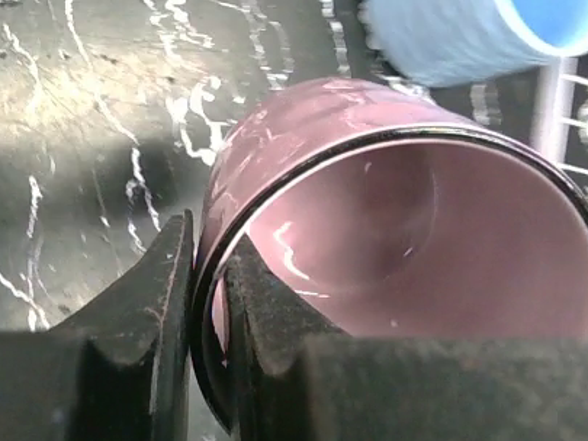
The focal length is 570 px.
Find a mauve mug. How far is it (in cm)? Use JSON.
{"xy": [411, 221], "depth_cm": 18.7}
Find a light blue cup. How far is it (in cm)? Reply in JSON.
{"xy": [440, 3], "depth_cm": 27.7}
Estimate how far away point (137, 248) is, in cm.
28.0
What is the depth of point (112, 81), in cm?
27.4
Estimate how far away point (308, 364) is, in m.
0.039
